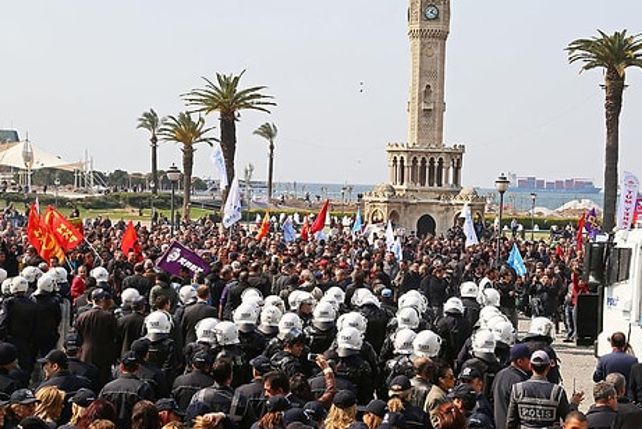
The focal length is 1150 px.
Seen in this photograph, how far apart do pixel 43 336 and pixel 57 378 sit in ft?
17.0

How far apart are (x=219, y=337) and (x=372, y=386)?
1.65 metres

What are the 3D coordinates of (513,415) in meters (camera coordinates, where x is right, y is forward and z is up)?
(1.57, 9.38, -1.64)

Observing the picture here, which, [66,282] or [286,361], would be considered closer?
[286,361]

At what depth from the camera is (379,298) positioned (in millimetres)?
18348

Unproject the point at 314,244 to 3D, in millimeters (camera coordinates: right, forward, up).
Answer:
(-208, 34920, -905)

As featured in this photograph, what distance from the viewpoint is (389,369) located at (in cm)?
1220

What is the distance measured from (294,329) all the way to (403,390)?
334 centimetres

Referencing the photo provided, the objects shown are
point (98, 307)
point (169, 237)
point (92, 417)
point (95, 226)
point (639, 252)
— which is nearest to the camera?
point (92, 417)

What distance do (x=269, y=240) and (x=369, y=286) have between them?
68.2 feet

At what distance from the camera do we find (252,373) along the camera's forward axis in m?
11.3

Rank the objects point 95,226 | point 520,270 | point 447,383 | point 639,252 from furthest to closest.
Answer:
point 95,226, point 520,270, point 639,252, point 447,383

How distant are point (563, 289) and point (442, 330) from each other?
41.6ft

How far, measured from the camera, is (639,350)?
17.1 meters

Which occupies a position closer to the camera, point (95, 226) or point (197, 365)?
point (197, 365)

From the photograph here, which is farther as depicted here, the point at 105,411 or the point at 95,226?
the point at 95,226

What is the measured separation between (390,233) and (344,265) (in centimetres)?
1447

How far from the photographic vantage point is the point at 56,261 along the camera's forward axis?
24.0 m

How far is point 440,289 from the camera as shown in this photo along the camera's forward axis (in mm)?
22423

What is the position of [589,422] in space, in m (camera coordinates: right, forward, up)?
(2.20, 9.40, -1.71)

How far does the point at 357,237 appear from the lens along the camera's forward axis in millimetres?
44802

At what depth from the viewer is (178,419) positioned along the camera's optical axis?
27.1 ft

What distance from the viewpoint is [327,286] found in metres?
19.7
